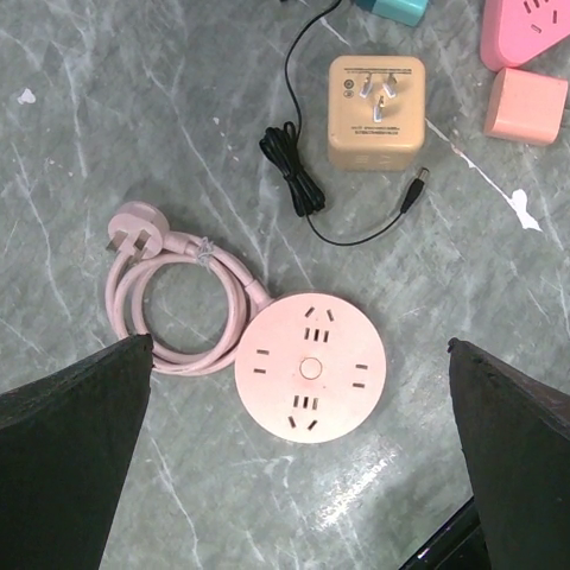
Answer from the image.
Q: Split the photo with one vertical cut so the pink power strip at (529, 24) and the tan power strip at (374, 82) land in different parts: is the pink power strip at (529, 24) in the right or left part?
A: Right.
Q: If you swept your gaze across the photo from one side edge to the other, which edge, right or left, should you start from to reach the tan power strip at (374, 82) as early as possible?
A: Right.
